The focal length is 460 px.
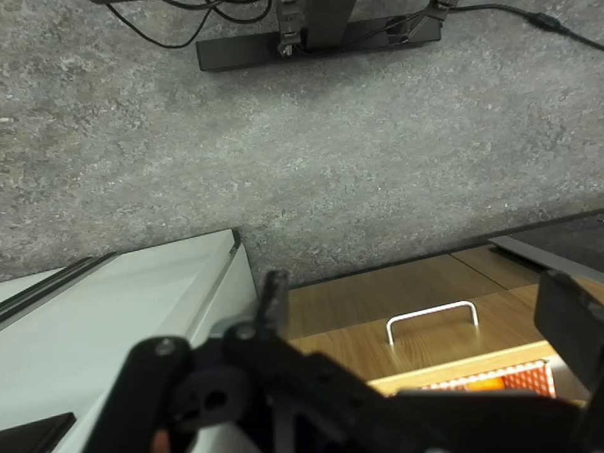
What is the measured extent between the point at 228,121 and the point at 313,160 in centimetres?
25.3

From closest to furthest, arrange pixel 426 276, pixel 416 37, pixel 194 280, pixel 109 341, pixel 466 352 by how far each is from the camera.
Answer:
pixel 466 352 → pixel 109 341 → pixel 194 280 → pixel 426 276 → pixel 416 37

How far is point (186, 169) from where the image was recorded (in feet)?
4.227

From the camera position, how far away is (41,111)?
1.262m

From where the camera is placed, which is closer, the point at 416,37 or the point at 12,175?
the point at 416,37

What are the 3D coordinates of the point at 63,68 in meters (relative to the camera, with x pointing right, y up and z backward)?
(-0.622, 0.415, -1.238)

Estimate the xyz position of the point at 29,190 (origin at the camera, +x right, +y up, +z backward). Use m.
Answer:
(-0.749, 0.100, -1.305)

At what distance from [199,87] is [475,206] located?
830mm

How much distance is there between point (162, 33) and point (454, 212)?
92.7 centimetres

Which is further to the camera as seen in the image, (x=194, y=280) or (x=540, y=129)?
(x=540, y=129)

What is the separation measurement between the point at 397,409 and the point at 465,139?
1282 mm

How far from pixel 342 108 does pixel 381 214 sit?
1.027ft

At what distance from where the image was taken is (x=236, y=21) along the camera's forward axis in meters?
1.181

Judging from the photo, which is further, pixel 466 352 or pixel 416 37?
pixel 416 37

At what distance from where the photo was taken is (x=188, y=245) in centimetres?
111.4

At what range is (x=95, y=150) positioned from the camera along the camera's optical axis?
4.207ft

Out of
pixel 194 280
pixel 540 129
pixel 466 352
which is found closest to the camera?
pixel 466 352

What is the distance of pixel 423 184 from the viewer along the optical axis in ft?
4.216

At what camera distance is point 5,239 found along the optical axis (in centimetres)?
133.0

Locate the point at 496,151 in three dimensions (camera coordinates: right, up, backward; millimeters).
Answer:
(541, 207, -1261)

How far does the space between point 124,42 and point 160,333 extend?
0.968m

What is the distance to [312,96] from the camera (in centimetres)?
124.1

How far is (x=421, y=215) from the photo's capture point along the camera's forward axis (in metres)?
1.303
